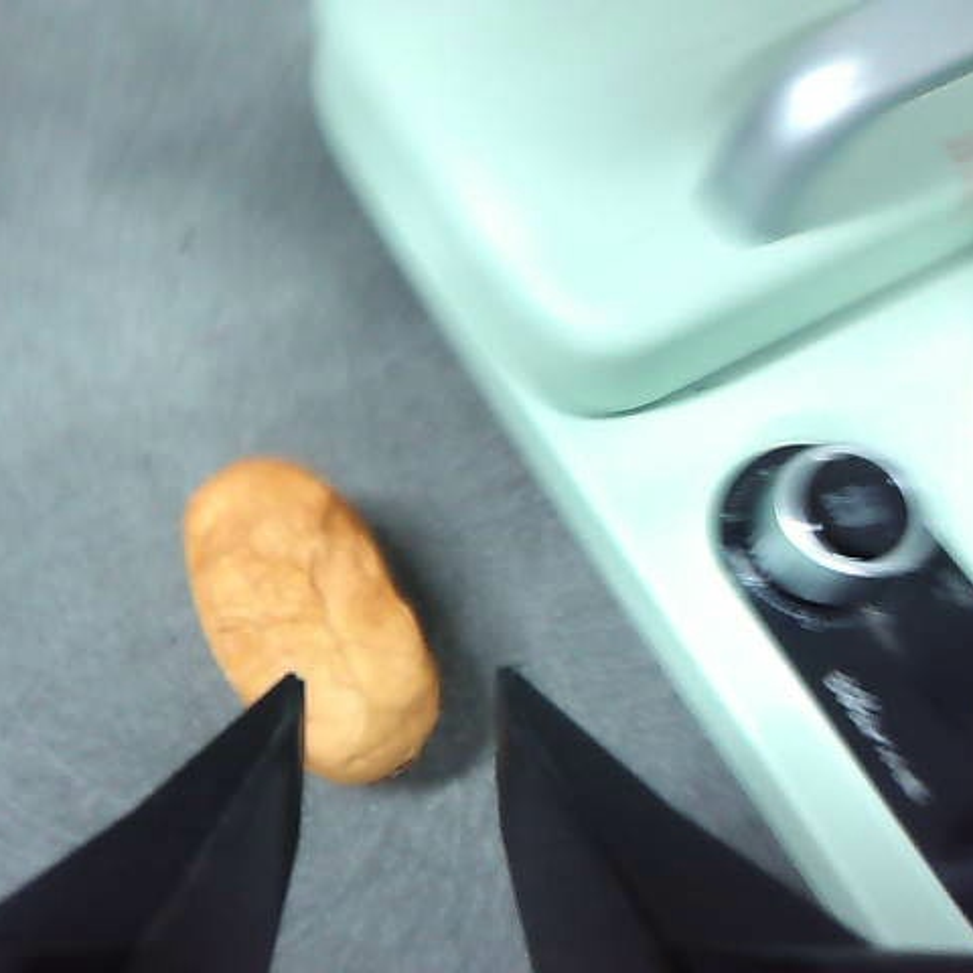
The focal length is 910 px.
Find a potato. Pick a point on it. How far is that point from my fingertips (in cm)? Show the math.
Where the fingertips would meet: pixel (402, 703), depth ≈ 12.3 cm
Potato: pixel (290, 586), depth ≈ 23.4 cm
Ahead = object depth − fingertip depth = 23.4 − 12.3 = 11.1 cm
Right of the fingertips ≈ -2.8 cm
Down from the fingertips ≈ -0.3 cm
Distance = √(ahead² + right² + down²) = √(11.1² + (-2.8)² + (-0.3)²) = 11.5 cm
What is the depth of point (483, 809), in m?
0.252
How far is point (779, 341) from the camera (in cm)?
24.2
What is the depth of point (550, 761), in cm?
9.4
